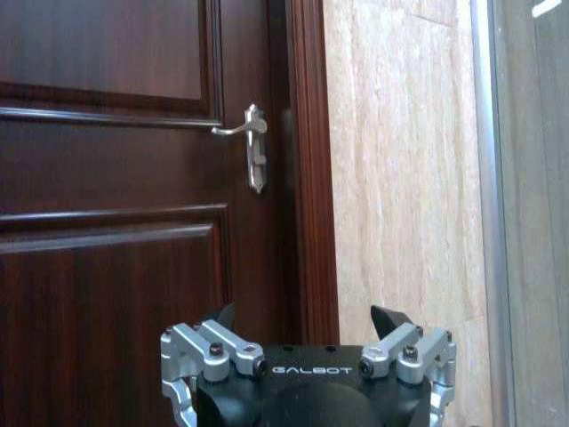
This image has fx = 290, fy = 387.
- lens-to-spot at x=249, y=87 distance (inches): 25.3
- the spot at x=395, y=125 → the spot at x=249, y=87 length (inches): 13.5
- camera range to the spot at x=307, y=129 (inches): 22.6
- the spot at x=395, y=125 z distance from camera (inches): 26.7
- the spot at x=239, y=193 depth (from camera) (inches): 24.9
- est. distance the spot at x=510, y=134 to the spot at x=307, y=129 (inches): 22.7
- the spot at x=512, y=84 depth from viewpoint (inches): 29.6
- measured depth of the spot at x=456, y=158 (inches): 29.8
